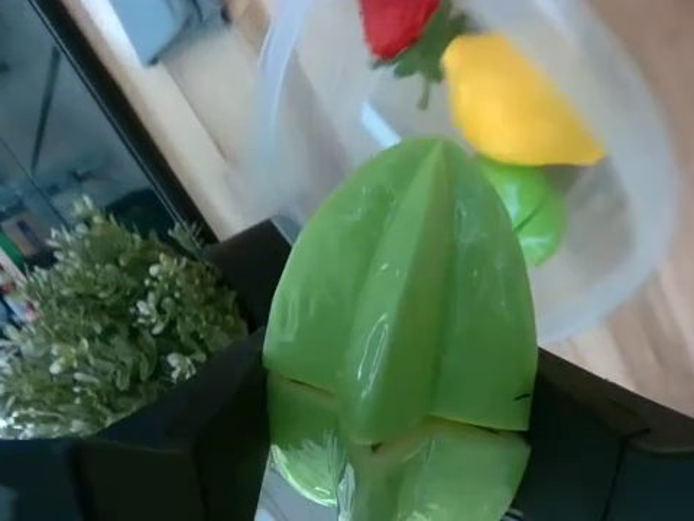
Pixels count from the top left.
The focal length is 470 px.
Input: In 'the red strawberry near [398, 22] is ___ the camera than the green ridged toy fruit near [407, 313]', which phrase, farther from or closer to, would make the sentence wrong?
Output: closer to
Input: In top-left-origin pixel coordinates, is the y of the green ridged toy fruit near [407, 313] minus the y of the red strawberry near [398, 22] negative or positive?
Output: positive
Input: Would a stick that only spans the distance from the camera to the red strawberry near [398, 22] be long enough to touch the green ridged toy fruit near [407, 313] from the camera?
Output: yes
